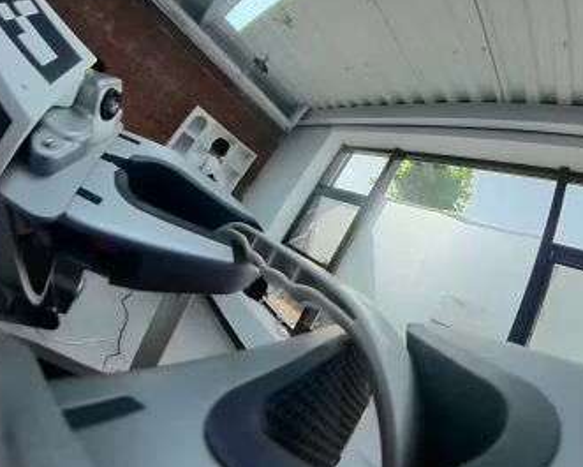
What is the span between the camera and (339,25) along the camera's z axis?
187.0 centimetres

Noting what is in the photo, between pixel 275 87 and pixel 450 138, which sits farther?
pixel 275 87

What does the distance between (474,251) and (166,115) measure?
3724 mm

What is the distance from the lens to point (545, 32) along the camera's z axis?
2.526 feet

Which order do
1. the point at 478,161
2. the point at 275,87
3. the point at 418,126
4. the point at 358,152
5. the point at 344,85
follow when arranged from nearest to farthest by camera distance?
the point at 478,161 < the point at 418,126 < the point at 344,85 < the point at 358,152 < the point at 275,87

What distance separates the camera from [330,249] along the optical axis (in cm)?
282.1

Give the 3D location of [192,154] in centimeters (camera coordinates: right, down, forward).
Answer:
(-124.4, -92.8, 331.8)

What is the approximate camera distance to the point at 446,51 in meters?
1.415

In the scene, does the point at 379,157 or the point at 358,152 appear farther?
the point at 358,152

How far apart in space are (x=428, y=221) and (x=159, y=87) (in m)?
3.483

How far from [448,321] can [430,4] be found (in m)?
1.933

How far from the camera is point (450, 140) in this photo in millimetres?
1876

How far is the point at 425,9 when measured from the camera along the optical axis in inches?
48.40

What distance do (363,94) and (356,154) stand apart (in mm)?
811

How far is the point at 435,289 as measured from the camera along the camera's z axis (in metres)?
1.780

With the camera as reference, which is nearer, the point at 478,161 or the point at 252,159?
the point at 478,161

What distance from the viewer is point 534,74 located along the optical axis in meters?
1.043

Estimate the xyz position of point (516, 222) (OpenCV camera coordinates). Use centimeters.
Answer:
(159.6, -3.5, 144.7)

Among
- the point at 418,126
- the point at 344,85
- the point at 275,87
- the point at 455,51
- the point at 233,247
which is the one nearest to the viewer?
the point at 233,247

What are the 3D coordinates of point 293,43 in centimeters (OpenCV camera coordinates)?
(-11.4, -198.9, 248.8)

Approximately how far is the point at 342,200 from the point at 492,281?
6.101ft

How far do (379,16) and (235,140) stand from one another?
7.949 ft

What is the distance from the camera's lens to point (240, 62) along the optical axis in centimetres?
326.3
